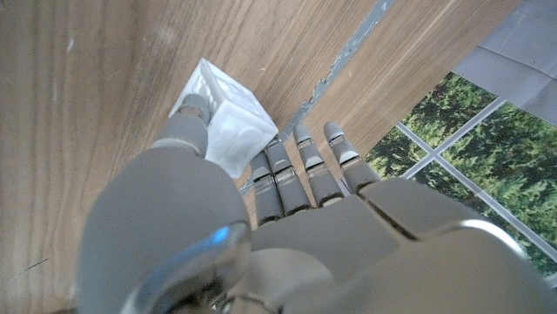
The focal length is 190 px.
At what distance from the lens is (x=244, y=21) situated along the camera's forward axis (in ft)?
0.46

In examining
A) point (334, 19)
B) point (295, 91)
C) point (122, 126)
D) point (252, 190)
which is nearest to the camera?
point (122, 126)

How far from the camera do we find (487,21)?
298mm

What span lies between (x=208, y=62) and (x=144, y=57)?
0.130ft

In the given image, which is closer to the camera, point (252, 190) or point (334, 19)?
point (334, 19)

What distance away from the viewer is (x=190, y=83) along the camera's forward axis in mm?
145

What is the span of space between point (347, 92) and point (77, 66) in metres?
0.26

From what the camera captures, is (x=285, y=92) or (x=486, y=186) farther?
(x=486, y=186)

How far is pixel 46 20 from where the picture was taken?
0.10 metres

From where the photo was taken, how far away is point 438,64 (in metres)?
0.32

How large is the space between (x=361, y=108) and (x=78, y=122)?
317 mm

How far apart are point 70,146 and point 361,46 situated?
0.897ft

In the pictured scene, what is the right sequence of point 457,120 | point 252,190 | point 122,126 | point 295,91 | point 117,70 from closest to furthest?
point 117,70, point 122,126, point 295,91, point 252,190, point 457,120

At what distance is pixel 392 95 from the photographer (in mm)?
313

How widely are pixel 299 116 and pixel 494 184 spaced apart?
326 millimetres

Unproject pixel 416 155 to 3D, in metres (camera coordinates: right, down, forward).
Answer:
(0.273, -0.011, 0.371)

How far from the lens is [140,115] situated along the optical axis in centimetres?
14.9

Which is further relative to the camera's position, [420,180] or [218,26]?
[420,180]

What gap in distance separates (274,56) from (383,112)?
25.3 centimetres

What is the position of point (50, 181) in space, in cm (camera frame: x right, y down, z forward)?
(-17.4, 1.4, 15.0)

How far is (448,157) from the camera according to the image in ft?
1.12

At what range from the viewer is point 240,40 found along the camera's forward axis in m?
0.15

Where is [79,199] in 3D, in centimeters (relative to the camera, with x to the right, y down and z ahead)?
(-17.4, 3.1, 17.2)
